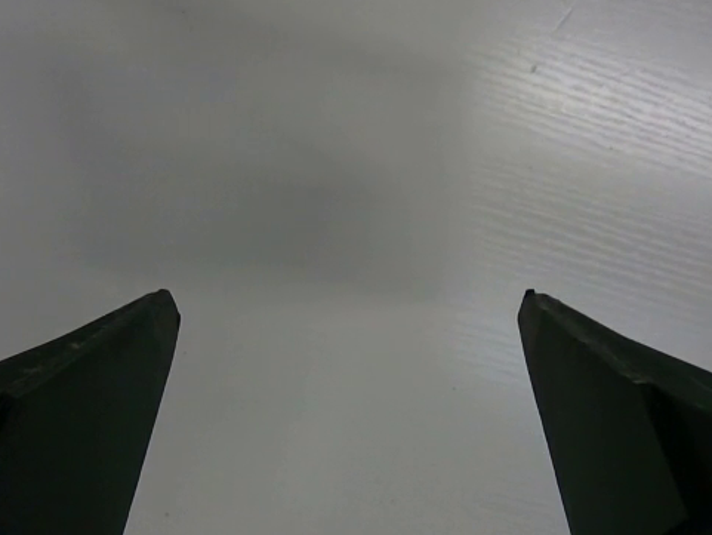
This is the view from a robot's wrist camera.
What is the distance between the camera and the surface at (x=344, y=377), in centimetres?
26.9

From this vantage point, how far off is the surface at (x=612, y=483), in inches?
3.8

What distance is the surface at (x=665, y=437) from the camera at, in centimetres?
7.8

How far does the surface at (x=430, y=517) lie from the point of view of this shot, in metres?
0.294

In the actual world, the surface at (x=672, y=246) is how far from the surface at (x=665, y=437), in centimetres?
18.4

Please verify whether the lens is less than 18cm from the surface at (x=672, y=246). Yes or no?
no

